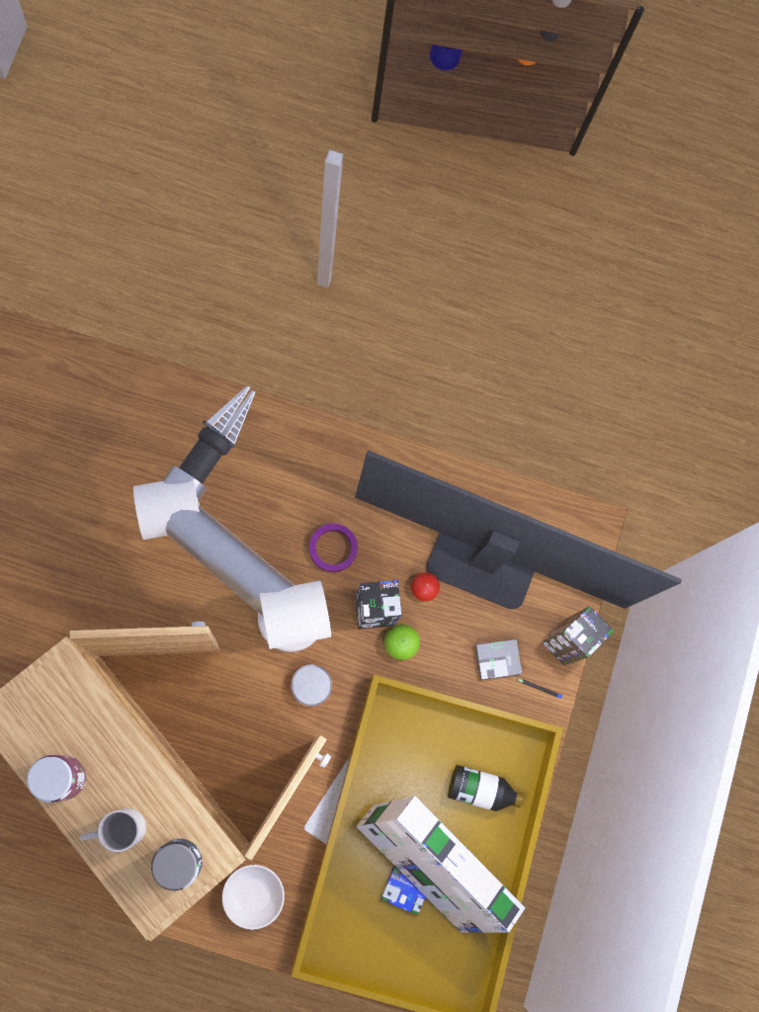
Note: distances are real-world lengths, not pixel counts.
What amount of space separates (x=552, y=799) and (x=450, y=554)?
99.6cm

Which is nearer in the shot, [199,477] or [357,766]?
[199,477]

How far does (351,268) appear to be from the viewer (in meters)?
3.57

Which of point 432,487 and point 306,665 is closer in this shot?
point 432,487

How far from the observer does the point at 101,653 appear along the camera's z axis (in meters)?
2.50

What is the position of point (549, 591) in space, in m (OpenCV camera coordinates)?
(0.365, 0.183, 2.659)

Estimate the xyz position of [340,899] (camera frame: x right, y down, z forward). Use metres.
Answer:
(-0.078, 0.791, 2.496)

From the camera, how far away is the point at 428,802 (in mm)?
2547

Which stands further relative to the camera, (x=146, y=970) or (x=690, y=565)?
(x=146, y=970)

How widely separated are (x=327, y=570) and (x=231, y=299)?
3.944ft

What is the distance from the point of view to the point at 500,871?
8.302 feet

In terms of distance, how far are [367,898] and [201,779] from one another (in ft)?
1.35

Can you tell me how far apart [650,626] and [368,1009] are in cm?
121.4

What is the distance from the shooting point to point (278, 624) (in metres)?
2.21

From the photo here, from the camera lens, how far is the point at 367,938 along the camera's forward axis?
2.48 meters

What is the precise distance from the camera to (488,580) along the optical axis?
2.64m

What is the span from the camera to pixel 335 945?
247.8 cm
